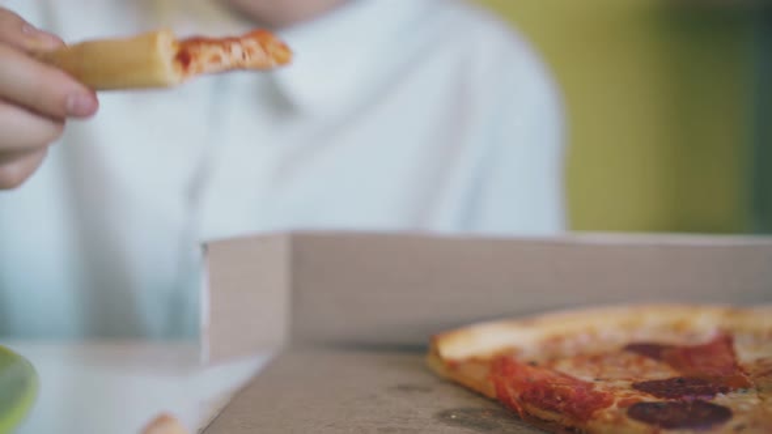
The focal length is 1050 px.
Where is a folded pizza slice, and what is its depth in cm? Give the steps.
Location: (166, 59)
Opposite edges: (41, 59), (289, 51)
Span in pixels = √((289 - 41)² + (59 - 51)²) = 248 px
Actual span ≈ 9.7 cm
Depth = focal length · actual span / span in pixels = 1050 · 9.7 / 248 = 41.1 cm
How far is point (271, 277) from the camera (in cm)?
59.7
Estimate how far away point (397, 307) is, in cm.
60.1
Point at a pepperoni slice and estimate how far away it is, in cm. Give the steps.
Location: (700, 360)
Opposite edges: (627, 345), (749, 379)
Span in pixels = √((749 - 627)² + (379 - 345)²) = 127 px
Actual span ≈ 5.9 cm
Depth = focal length · actual span / span in pixels = 1050 · 5.9 / 127 = 48.8 cm
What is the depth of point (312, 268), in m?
0.610
